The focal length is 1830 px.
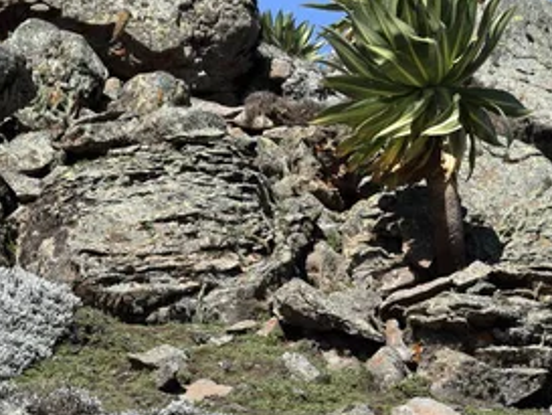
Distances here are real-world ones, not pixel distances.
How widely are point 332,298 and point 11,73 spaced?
368 inches

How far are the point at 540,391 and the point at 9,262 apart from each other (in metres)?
9.07

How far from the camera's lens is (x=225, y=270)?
28.4 metres

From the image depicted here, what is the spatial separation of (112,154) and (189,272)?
3.17m

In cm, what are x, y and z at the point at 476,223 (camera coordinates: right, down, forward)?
(328, 27, 3000)

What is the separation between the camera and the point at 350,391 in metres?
24.5

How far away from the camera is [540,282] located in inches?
1109

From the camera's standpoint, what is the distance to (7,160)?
31.7 meters

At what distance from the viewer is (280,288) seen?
27621mm

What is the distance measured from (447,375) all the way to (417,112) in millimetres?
5270

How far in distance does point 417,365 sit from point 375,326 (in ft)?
3.63

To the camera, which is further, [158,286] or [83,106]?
[83,106]

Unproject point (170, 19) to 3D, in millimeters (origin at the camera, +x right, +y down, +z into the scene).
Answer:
(-1988, -3559, 34777)

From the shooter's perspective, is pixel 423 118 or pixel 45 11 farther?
pixel 45 11

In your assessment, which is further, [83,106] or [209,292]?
[83,106]

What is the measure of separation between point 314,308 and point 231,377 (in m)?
1.94

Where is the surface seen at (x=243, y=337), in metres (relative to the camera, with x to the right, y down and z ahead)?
(-0.47, 1.88, 26.68)

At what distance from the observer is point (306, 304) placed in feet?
85.8

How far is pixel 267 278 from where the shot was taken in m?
28.1

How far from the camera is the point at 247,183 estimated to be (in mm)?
30047

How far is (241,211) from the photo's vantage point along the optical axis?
2938 cm
